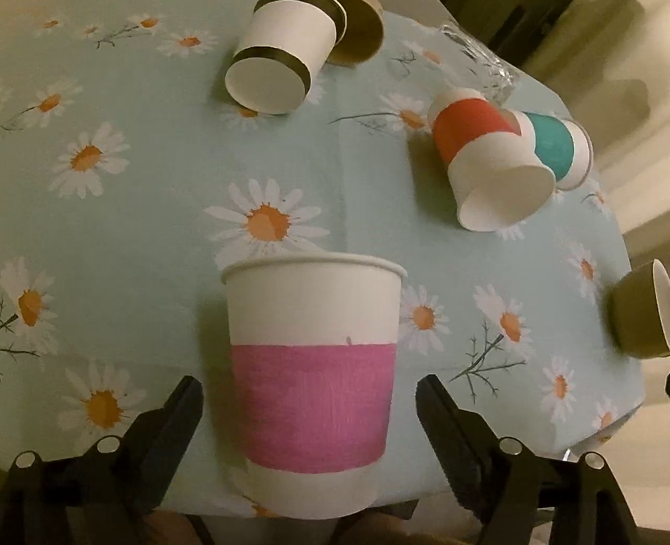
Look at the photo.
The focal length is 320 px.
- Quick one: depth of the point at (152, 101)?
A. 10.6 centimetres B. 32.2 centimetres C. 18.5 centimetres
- C. 18.5 centimetres
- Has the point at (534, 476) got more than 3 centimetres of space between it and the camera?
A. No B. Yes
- B. Yes
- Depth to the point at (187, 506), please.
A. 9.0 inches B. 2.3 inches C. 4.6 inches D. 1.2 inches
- C. 4.6 inches
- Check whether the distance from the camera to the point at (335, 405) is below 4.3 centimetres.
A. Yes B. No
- B. No
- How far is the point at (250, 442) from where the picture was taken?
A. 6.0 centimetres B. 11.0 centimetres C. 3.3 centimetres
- B. 11.0 centimetres
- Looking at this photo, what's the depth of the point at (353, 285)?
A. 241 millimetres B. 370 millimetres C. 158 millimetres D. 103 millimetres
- D. 103 millimetres
